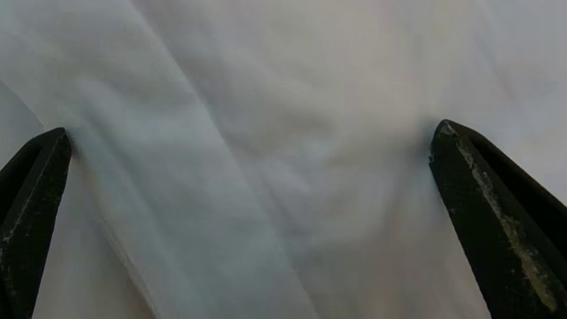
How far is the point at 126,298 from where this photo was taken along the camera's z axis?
13.0cm

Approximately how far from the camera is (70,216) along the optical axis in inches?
4.81

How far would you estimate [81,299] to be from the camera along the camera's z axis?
4.90 inches

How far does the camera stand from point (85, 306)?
12.5 cm

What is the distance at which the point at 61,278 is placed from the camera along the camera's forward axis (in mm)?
122

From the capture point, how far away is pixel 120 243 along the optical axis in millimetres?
124

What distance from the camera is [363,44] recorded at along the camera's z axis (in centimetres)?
13.4

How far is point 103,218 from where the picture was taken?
0.12 metres

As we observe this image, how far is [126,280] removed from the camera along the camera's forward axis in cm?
12.9
